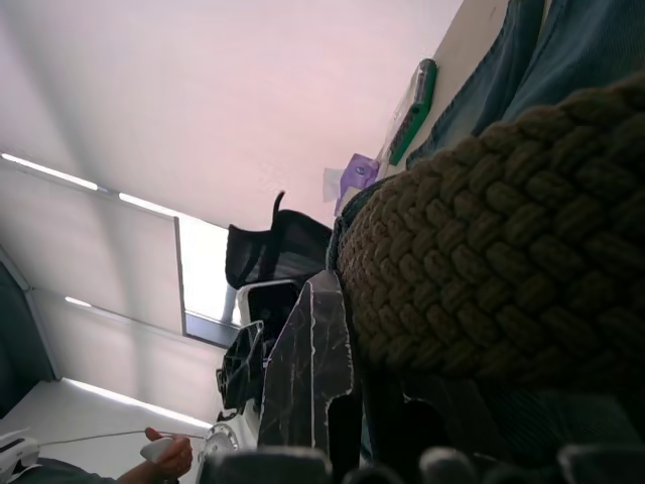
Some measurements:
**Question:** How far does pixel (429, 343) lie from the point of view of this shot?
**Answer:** Approximately 6 cm.

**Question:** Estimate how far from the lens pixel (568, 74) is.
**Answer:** I'd estimate 21 cm.

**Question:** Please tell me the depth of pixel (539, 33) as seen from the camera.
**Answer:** Somewhere near 28 cm.

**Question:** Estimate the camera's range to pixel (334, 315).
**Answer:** Pixel (334, 315) sits about 7 cm away.

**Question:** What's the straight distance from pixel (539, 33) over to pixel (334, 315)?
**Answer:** The distance is about 31 cm.

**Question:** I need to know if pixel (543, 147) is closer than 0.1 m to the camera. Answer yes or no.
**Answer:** Yes.

